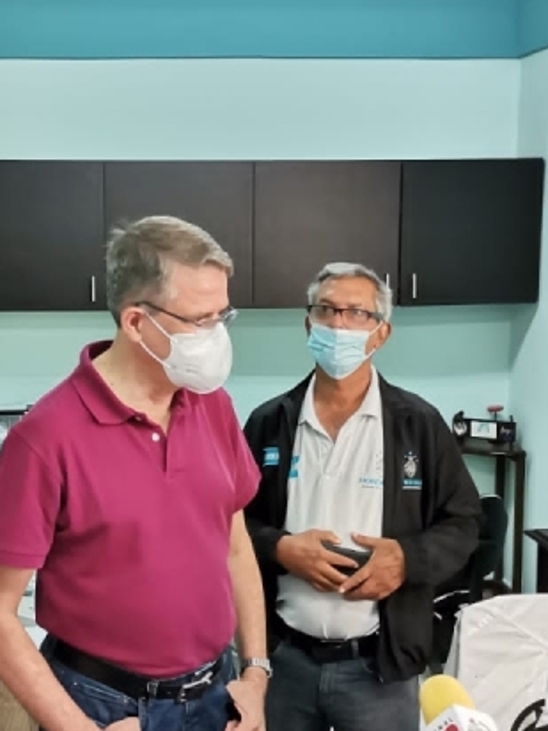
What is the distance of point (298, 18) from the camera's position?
397 centimetres

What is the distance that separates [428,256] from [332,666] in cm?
234

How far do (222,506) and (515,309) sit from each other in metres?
2.95

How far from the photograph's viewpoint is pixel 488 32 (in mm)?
4152

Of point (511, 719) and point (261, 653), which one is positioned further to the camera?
point (511, 719)

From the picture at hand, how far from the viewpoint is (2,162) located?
357 centimetres

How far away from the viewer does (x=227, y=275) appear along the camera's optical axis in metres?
1.63

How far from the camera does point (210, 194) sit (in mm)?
3715

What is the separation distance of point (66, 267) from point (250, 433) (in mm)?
1877

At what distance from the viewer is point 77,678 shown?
1.50 meters

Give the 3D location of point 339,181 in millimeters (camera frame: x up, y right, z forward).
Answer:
(779, 272, 3813)

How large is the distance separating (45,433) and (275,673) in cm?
91

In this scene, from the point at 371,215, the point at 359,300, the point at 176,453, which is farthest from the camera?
the point at 371,215

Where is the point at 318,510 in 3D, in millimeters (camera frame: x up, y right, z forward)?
(-323, 96, 1974)

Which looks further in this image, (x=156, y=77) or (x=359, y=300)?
(x=156, y=77)

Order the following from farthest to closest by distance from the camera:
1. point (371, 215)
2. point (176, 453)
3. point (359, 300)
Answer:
point (371, 215) → point (359, 300) → point (176, 453)

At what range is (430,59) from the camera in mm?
4120

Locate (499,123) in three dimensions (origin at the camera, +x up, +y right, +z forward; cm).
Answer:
(112, 103, 422)

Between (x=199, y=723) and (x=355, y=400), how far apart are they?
79cm

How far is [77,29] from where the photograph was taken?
3.81m

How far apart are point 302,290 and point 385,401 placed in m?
1.91

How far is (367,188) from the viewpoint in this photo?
151 inches

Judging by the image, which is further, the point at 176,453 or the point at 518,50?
the point at 518,50
